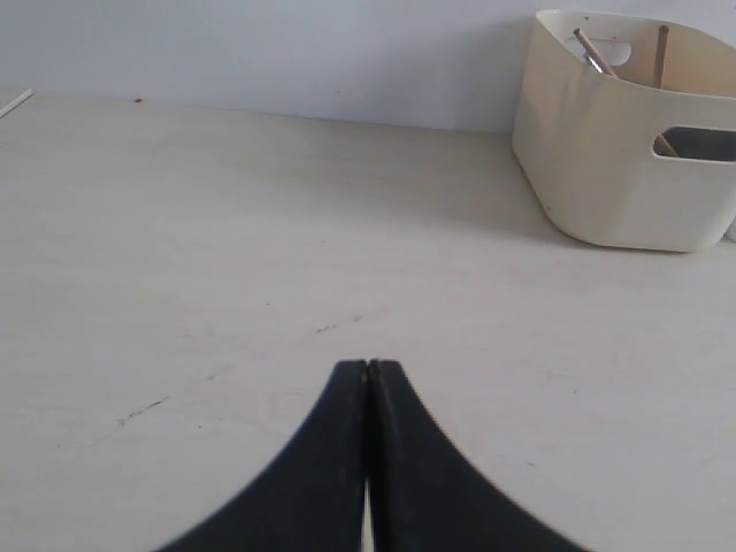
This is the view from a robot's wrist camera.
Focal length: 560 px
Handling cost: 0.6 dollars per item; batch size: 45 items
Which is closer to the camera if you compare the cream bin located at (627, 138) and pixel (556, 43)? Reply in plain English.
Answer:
In this photo, of the cream bin located at (627, 138) and pixel (556, 43), the one closer to the camera is the cream bin located at (627, 138).
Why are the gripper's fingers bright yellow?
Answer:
They aren't yellow; they're dark.
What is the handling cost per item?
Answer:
0.6 dollars
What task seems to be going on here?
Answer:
No clear task is under way, as the gripper is just facing a mostly empty surface.
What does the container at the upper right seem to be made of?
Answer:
It seems to be made of smooth, molded plastic.
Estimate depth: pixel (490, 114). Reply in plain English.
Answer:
From the lens, pixel (490, 114) is about 0.670 metres away.
